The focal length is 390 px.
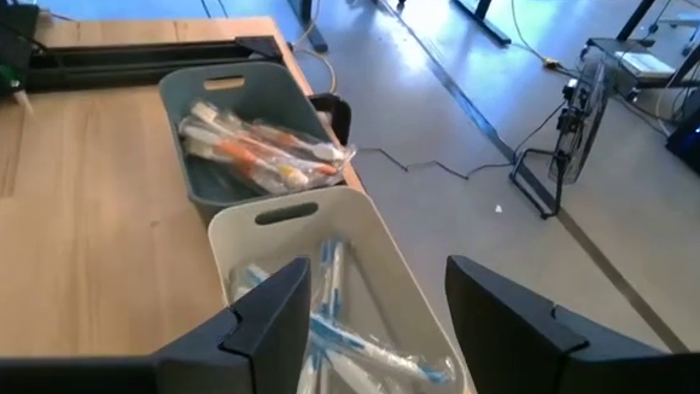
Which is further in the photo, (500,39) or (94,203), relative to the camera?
(500,39)

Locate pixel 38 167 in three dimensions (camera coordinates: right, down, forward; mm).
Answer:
(-329, -31, 405)

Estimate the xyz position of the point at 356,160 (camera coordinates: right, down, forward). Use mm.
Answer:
(30, -163, 1745)

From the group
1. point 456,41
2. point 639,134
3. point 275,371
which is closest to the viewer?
point 275,371

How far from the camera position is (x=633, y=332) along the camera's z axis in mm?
1385

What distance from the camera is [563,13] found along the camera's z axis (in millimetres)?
3311

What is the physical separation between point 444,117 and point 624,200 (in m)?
0.95

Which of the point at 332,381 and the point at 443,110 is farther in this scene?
the point at 443,110

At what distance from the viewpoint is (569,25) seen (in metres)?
3.15

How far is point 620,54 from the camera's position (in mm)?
2568

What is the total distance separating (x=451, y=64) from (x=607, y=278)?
5.002ft

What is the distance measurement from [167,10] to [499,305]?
278.6cm

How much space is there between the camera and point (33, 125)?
44.3 centimetres

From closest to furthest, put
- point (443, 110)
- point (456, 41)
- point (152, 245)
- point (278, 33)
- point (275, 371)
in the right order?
point (275, 371) < point (152, 245) < point (278, 33) < point (443, 110) < point (456, 41)

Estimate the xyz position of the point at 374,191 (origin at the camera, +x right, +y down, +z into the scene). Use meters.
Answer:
(0.104, -0.022, 1.640)

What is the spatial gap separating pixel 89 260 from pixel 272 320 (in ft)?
1.18

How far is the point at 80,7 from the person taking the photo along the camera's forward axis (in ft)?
7.34

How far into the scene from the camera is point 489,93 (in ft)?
7.53

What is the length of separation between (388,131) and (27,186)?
1.64 meters

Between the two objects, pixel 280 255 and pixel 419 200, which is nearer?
pixel 280 255

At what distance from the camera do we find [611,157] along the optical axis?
208.2 cm

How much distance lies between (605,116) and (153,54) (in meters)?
2.58

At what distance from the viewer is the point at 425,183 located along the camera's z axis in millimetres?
1719
